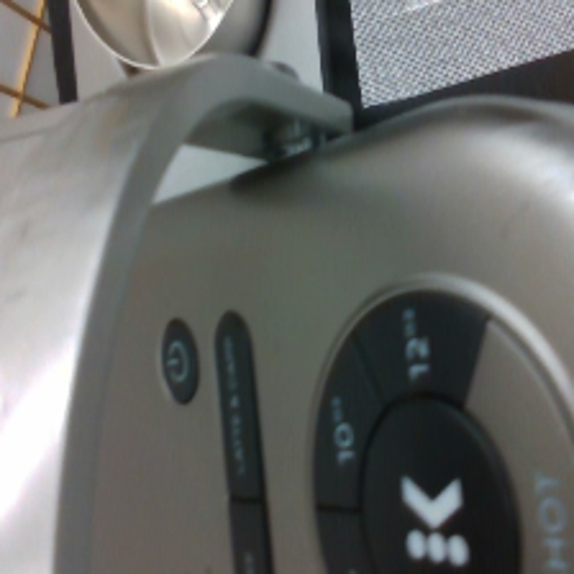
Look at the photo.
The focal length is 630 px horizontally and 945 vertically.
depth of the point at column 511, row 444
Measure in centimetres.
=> Roughly 11.3cm.
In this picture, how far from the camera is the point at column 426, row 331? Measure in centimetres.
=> Roughly 12.2cm.
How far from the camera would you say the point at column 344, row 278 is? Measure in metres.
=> Roughly 0.136m.
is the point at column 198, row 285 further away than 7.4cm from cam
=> Yes.
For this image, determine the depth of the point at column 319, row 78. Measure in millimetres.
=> Roughly 341mm.
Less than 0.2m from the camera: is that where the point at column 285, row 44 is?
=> No.
